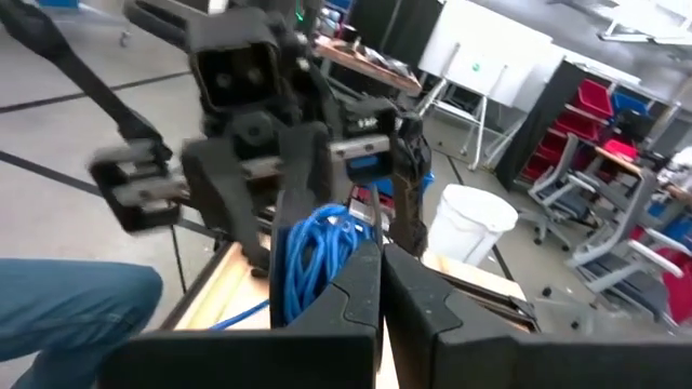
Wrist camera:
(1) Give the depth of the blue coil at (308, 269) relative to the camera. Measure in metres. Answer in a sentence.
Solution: The distance between the lens and the blue coil at (308, 269) is 0.11 m.
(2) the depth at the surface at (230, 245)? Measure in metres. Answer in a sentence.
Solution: The estimated depth of the surface at (230, 245) from the camera is 0.73 m.
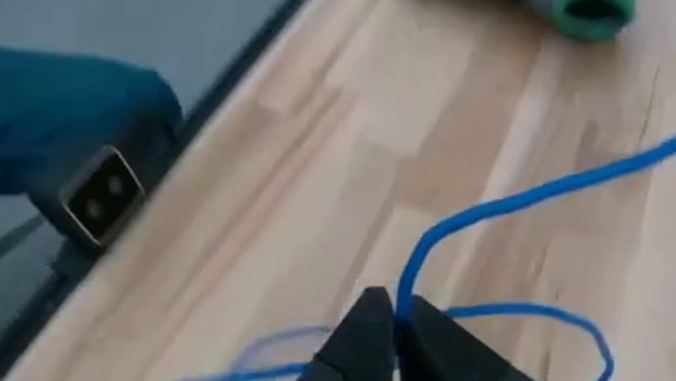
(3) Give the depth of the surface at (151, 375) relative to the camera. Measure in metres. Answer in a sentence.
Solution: The distance between the lens and the surface at (151, 375) is 0.26 m.
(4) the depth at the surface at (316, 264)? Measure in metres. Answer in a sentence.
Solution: The estimated depth of the surface at (316, 264) from the camera is 0.30 m.
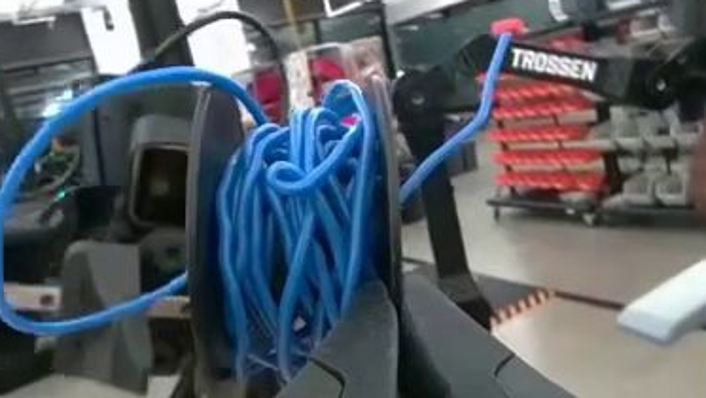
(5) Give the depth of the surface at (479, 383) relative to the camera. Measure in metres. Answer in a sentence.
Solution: The distance between the lens and the surface at (479, 383) is 0.07 m.
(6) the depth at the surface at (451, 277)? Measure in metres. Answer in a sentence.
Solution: The estimated depth of the surface at (451, 277) from the camera is 0.73 m.
